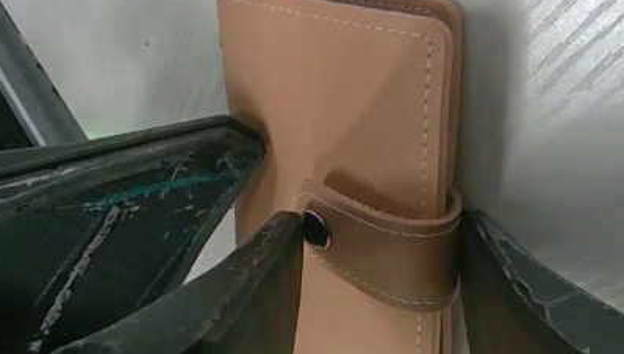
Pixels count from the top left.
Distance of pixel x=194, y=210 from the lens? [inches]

7 in

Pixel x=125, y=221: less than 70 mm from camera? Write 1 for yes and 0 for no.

0

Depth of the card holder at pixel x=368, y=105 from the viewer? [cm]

14 cm

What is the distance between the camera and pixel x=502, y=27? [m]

0.13 m

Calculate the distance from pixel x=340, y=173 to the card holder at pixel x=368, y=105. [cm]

2 cm

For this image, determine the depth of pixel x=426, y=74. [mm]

128 mm

